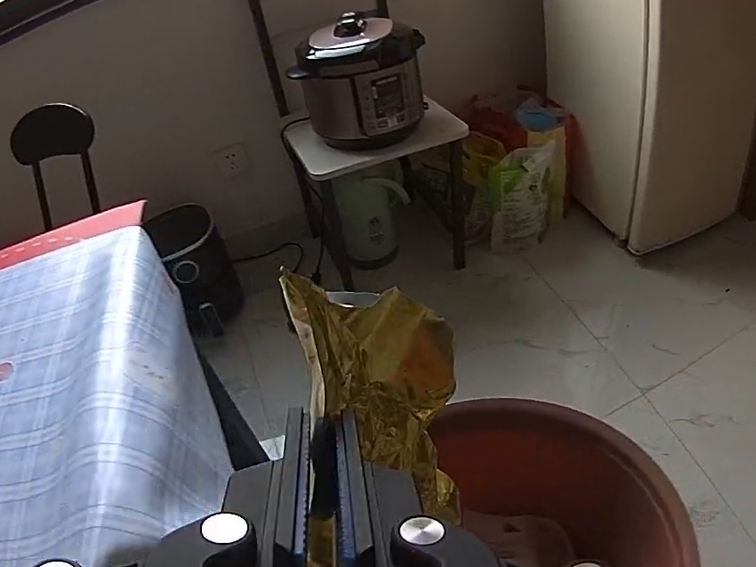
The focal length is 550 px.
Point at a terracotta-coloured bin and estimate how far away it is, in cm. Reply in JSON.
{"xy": [612, 492], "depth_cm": 31.7}
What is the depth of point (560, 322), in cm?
126.7
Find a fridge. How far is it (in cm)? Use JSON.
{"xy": [665, 3], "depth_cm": 87.3}
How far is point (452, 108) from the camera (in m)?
1.611
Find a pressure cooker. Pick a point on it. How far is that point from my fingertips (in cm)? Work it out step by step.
Where the fingertips would meet: at (318, 433), depth ≈ 12.9 cm
Pressure cooker: at (363, 83), depth ≈ 108.3 cm
Forward = object depth - fingertip depth = 108.3 - 12.9 = 95.4 cm
Right of the fingertips ≈ 10.2 cm
Down from the fingertips ≈ -45.0 cm
Distance = sqrt(forward^2 + right^2 + down^2) = sqrt(95.4^2 + 10.2^2 + (-45.0)^2) = 106.0 cm
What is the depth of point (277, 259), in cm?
168.4
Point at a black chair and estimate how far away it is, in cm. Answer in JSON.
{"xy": [47, 147], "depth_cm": 104.3}
